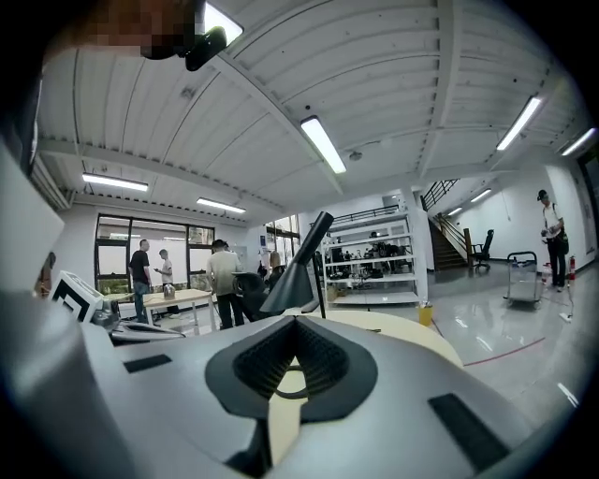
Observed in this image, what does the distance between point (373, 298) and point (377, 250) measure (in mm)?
2067

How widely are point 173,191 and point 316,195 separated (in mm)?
3687

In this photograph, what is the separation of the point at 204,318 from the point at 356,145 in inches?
189.46

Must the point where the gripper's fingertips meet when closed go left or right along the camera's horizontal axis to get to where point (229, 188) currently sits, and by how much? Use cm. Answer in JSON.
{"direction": "left", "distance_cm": 147.8}

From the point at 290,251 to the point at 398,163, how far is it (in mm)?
4983

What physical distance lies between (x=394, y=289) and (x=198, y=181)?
4957 mm

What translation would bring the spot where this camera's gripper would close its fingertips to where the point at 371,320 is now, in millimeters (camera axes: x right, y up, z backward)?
(470, -409, -653)

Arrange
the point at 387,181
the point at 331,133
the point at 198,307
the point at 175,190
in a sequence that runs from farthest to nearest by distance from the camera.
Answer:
the point at 198,307 > the point at 387,181 > the point at 175,190 > the point at 331,133

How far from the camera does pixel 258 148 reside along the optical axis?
1936mm

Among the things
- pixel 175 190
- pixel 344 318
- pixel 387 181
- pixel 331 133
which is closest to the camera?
pixel 344 318

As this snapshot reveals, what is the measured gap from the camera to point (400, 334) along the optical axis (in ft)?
1.741

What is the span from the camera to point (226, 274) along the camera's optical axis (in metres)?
2.015

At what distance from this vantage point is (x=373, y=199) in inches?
308.48

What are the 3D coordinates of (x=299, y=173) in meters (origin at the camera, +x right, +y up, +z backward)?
(0.078, 1.512, -2.774)

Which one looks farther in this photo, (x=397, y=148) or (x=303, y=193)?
(x=303, y=193)

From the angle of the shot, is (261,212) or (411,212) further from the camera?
(261,212)

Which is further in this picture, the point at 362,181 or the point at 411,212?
the point at 362,181

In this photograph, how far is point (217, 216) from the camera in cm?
448.5

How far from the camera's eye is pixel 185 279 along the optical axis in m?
3.752

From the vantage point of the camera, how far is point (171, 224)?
349.5 centimetres

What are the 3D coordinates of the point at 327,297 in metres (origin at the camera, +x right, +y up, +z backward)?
(0.714, -1.187, -3.135)

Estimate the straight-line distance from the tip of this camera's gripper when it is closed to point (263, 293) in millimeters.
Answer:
876

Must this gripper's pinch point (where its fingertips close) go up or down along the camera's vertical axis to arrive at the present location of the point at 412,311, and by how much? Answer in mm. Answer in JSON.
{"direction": "down", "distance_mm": 1183}

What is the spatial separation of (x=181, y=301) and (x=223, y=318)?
0.717 m

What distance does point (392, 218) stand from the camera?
2791mm

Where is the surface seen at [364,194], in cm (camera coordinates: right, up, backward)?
(175.7, 133.0, -332.3)

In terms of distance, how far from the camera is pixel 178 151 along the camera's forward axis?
1548 millimetres
